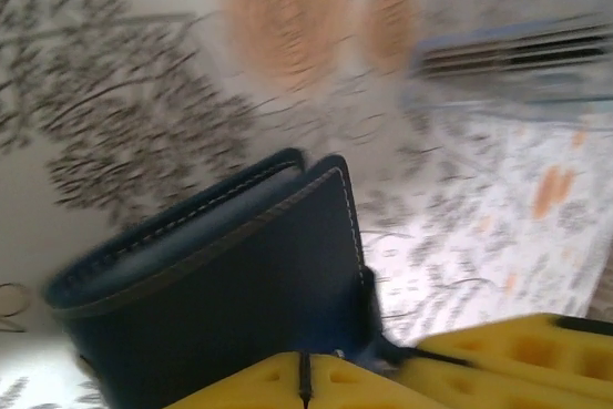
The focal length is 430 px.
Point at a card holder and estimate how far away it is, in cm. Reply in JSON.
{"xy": [246, 273], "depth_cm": 9.9}
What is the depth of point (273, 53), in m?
0.108
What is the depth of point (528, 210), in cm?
28.2
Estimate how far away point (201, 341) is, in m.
0.094
